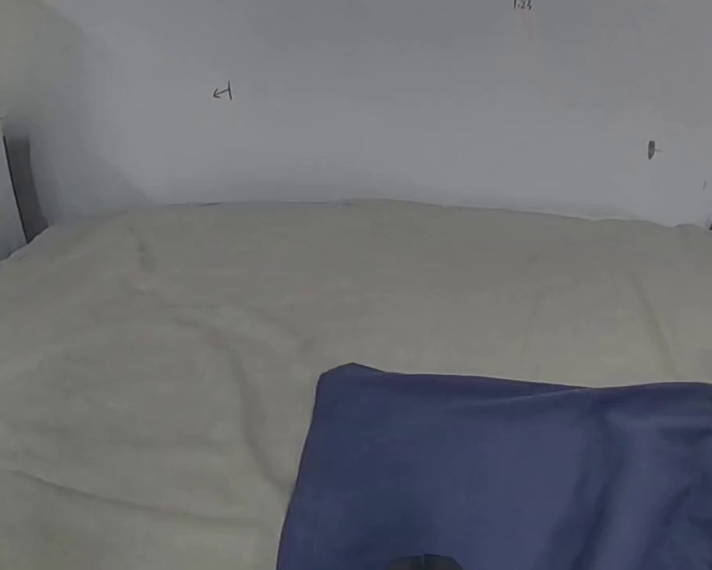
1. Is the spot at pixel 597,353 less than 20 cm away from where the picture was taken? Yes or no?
no
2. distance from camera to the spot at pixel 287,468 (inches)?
11.5 in
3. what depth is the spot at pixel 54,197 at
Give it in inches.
44.0 in
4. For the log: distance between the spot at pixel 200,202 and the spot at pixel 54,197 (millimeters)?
487 mm
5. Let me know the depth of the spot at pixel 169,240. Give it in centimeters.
75.3 cm
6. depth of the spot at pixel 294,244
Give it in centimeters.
69.7 cm
